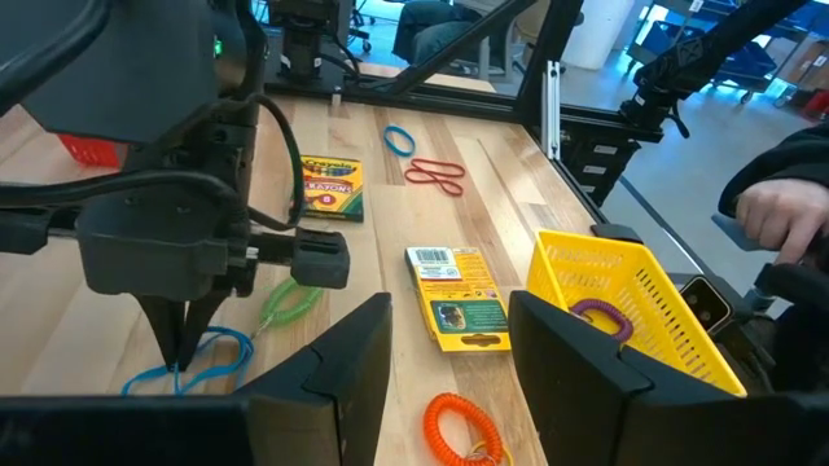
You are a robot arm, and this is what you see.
The way the red basket at (x=93, y=150) must go, vertically in the frame, to land at the purple coil at (x=586, y=304) is down.
Keeping the gripper fixed, to line up with it the red basket at (x=93, y=150) would have to be pushed in this view to the right.
direction to move the red basket at (x=93, y=150) to reach the purple coil at (x=586, y=304), left or right: right
